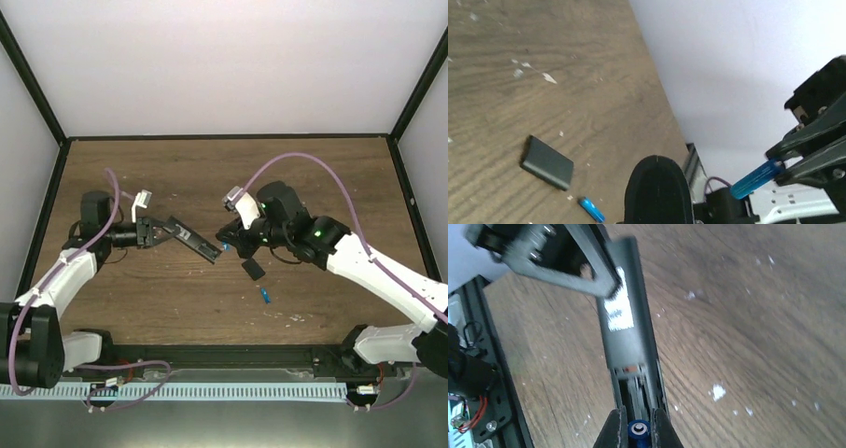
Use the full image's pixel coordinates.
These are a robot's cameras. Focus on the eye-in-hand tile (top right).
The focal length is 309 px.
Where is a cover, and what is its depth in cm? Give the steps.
Position in the image: (546, 161)
Opposite edges: (523, 149), (571, 177)
Size in the image = sqrt((571 - 523)**2 + (177 - 149)**2) = 56 px
Physical size ~ 6.3 cm
Distance = focal length * physical size / size in the image = 309 * 6.3 / 56 = 34.8 cm
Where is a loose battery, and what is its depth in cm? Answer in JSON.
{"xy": [590, 209], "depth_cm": 37.1}
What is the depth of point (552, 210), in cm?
32.6
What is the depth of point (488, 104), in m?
0.290
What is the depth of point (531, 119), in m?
0.337
